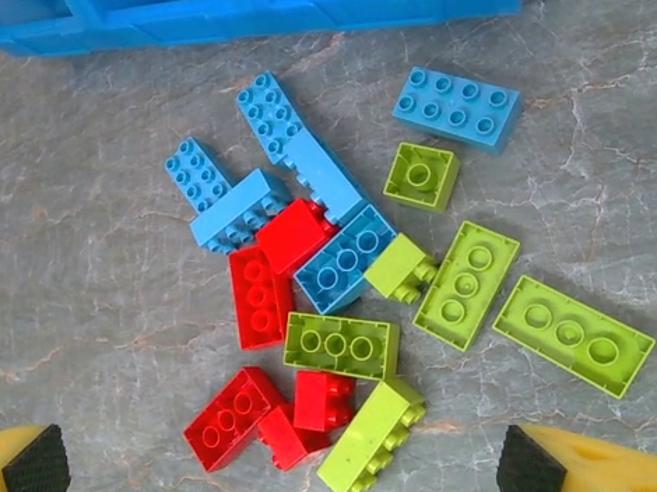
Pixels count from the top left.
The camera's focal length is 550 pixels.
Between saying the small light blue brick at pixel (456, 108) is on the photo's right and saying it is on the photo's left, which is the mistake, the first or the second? the second
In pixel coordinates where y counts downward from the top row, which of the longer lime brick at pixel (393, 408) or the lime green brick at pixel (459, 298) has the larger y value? the longer lime brick
